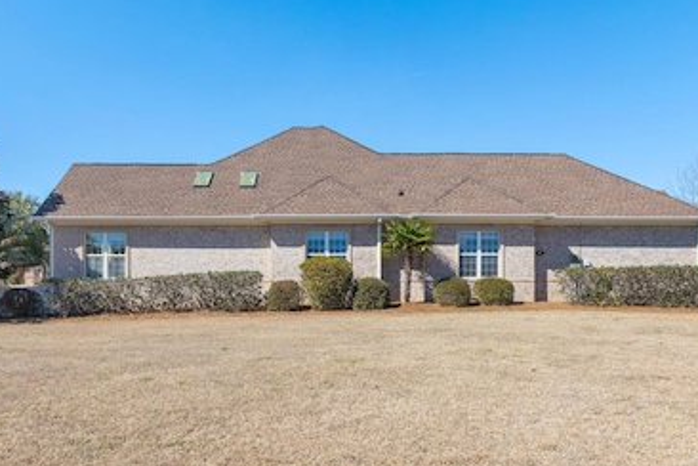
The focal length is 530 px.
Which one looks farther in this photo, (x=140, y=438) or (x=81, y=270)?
(x=81, y=270)

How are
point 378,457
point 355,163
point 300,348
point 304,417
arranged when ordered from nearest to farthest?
point 378,457 → point 304,417 → point 300,348 → point 355,163

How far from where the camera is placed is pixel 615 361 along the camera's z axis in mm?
8433

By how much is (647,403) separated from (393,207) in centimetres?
1409

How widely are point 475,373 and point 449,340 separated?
3.04 meters

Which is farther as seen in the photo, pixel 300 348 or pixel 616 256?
pixel 616 256

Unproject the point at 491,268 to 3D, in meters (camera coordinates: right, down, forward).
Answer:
(5.11, 1.33, 19.13)

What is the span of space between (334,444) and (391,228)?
1357 cm

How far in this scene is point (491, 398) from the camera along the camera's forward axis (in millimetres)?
6213

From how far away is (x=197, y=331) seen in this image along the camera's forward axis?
12.9m

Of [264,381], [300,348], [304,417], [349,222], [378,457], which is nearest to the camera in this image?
[378,457]

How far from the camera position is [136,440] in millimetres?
4752

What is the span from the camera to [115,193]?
68.8 feet

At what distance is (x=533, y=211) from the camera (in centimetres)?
1893

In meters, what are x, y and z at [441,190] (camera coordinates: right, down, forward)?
(3.63, -1.60, 21.15)

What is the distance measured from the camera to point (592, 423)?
5.25 metres

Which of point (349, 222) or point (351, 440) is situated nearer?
point (351, 440)

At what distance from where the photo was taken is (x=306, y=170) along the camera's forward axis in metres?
22.7

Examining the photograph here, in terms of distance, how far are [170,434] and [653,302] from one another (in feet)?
55.0

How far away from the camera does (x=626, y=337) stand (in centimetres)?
1106

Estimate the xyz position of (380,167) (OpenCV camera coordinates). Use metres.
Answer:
(1.36, -2.74, 23.36)

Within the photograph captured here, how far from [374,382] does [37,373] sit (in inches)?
199

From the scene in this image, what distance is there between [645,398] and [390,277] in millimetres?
13262
